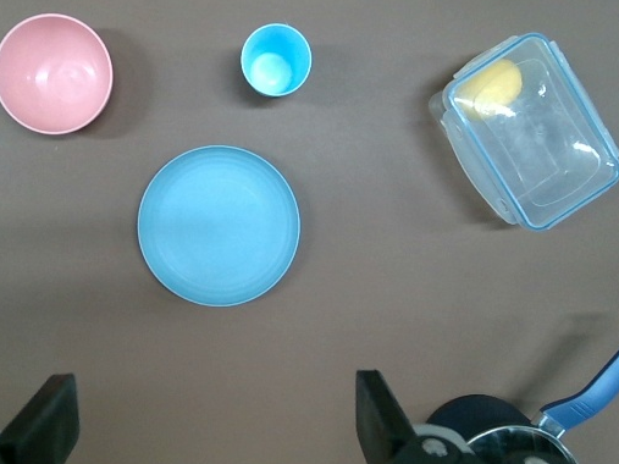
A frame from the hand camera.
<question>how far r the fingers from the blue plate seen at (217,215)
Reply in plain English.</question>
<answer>The gap from the gripper tips to the blue plate is around 441 mm.</answer>
